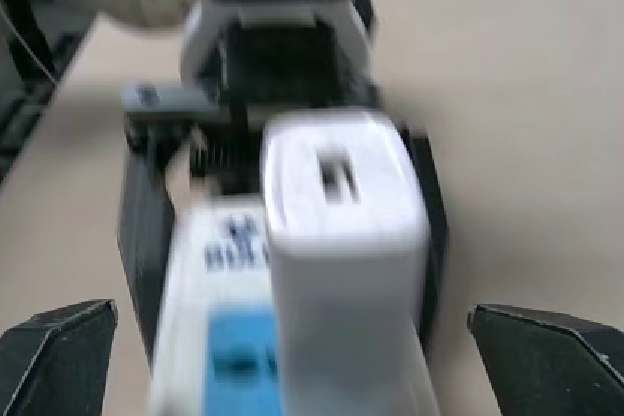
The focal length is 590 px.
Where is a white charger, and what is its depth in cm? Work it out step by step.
Location: (347, 219)
Opposite edges: (272, 279), (426, 266)
Span in the image = √((426 − 272)² + (279 − 266)²) = 155 px
Physical span ≈ 2.3 cm
Depth = focal length × physical span ÷ span in the image = 590 × 2.3 ÷ 155 = 8.8 cm
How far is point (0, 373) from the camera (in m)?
0.068
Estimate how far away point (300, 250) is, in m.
0.086
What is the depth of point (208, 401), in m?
0.115
